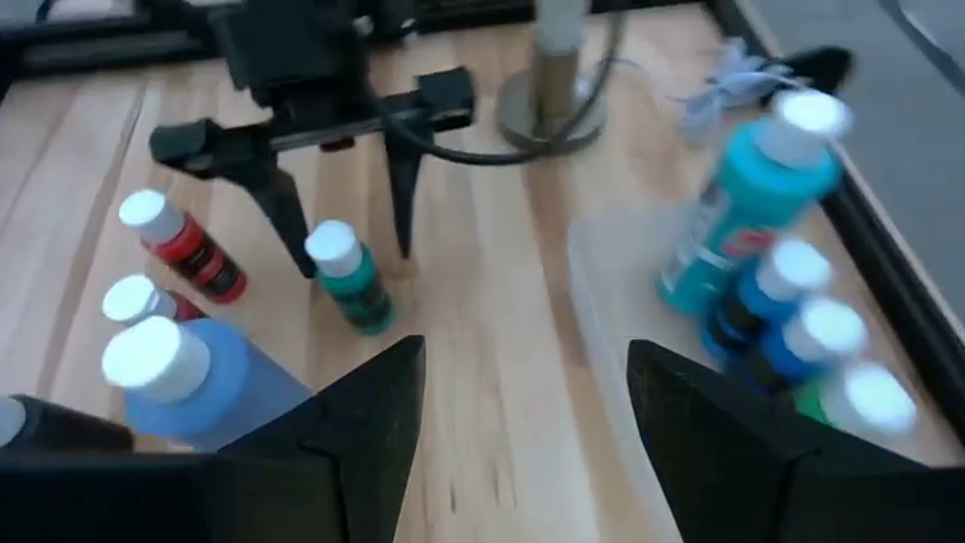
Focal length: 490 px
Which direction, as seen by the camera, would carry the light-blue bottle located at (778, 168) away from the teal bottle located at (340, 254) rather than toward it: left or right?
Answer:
right
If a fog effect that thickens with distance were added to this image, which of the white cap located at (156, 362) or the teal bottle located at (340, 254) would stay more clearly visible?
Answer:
the white cap
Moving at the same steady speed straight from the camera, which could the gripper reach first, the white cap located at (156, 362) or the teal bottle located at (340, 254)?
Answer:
the white cap
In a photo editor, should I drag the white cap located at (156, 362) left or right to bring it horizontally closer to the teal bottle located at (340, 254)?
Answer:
right
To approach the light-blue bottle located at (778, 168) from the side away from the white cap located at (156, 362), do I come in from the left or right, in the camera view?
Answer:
right
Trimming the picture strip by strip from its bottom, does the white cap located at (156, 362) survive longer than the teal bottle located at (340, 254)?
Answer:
no
